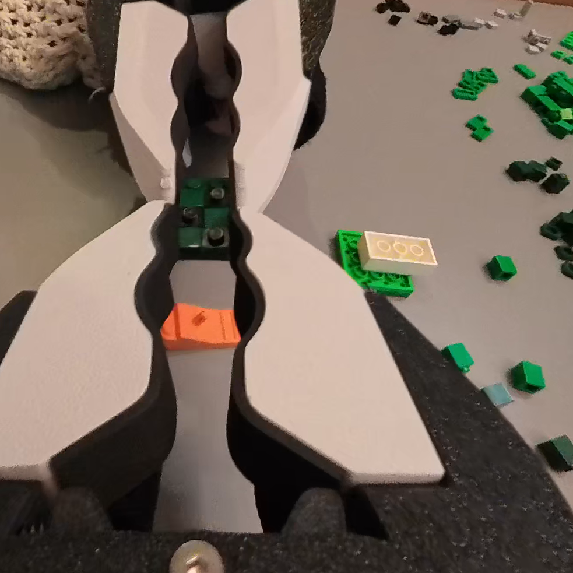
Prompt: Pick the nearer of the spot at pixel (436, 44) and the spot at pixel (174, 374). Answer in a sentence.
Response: Of the spot at pixel (436, 44) and the spot at pixel (174, 374), the lower depth value goes to the spot at pixel (174, 374).

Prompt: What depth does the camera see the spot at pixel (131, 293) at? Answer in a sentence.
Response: In camera coordinates, the spot at pixel (131, 293) has a depth of 3.5 inches.

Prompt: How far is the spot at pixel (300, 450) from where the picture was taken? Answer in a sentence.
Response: The distance between the lens and the spot at pixel (300, 450) is 2.7 inches.

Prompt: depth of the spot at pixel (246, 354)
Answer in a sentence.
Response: Seen from the camera, the spot at pixel (246, 354) lies at a depth of 3.2 inches.

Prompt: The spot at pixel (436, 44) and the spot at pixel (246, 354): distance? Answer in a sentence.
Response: Taking depth into account, the spot at pixel (436, 44) and the spot at pixel (246, 354) are 15.6 inches apart.

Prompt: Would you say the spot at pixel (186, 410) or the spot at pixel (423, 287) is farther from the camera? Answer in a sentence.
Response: Between the spot at pixel (186, 410) and the spot at pixel (423, 287), the more distant from the lens is the spot at pixel (423, 287).

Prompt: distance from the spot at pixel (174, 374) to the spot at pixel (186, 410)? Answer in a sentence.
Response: Taking depth into account, the spot at pixel (174, 374) and the spot at pixel (186, 410) are 0.6 inches apart.

